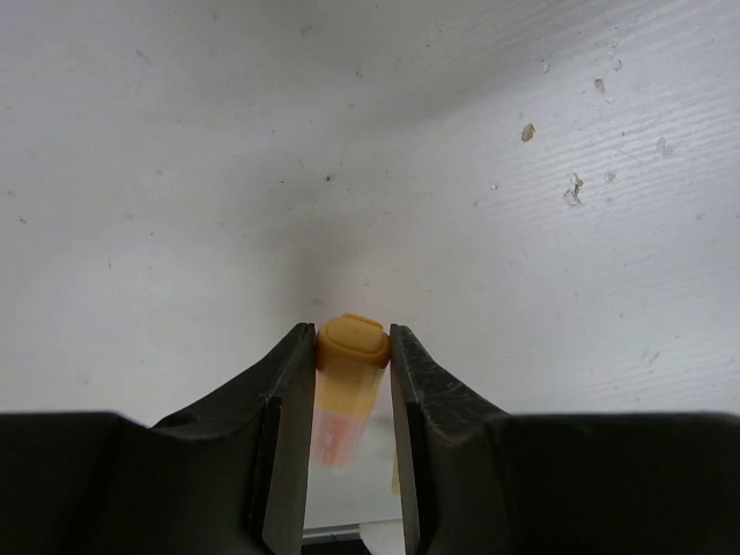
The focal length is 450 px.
Depth reading at the surface at (590,81)? In cm, please. A rough figure will do. -> 14
Compute the depth of the surface at (43,328) in camera coordinates. In cm, please. A rough figure will do. -> 22
From where this photo was taken, how far away is the surface at (249,83)? In cm, please. A rough figure will do. -> 15
How far back from the lens is the surface at (637,34)? In cm, please. A rough figure will do. -> 13
What's the z-distance of the surface at (382,422) from the camera? In cm, please. A rough figure will do. -> 23
Give me the range from the camera to the surface at (478,327). In cm, please. A rough figure will do. -> 19
